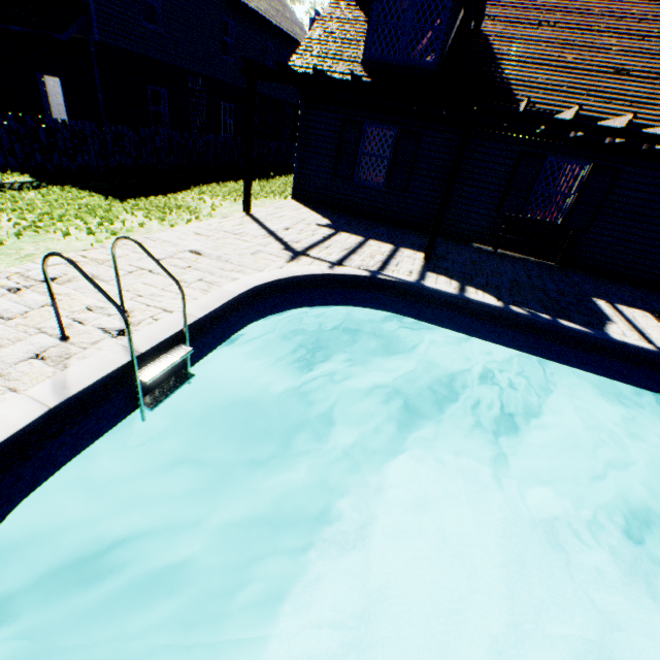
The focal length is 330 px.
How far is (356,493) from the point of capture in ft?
16.8

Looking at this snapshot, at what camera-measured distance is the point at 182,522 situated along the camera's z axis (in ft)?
14.3

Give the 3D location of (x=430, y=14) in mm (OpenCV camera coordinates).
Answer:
(3913, -12262, 12844)

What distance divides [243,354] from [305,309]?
1423 mm

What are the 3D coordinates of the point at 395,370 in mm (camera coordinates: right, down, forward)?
(1411, 878, 7109)

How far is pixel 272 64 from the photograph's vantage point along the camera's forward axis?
20703mm

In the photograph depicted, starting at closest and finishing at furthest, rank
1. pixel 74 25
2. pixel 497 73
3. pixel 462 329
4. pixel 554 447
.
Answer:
pixel 462 329
pixel 554 447
pixel 497 73
pixel 74 25

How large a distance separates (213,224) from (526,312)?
656cm

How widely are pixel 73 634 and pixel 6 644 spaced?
0.81 metres

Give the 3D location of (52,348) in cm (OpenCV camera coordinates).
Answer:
(-263, 17, 312)

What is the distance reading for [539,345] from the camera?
5863 millimetres

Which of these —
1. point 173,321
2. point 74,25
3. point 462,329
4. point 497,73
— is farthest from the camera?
point 74,25

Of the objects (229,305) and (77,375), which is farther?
(229,305)

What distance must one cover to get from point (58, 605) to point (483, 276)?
827 centimetres

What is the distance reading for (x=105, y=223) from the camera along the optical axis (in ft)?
21.1

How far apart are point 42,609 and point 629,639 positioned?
651 centimetres

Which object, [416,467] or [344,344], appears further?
[344,344]

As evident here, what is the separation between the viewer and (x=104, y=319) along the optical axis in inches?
144

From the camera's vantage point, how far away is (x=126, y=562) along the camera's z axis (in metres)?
3.88

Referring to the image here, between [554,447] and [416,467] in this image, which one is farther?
[554,447]

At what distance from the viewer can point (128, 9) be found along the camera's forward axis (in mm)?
11945

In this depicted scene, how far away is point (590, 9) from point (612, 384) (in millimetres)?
10943

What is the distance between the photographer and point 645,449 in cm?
603
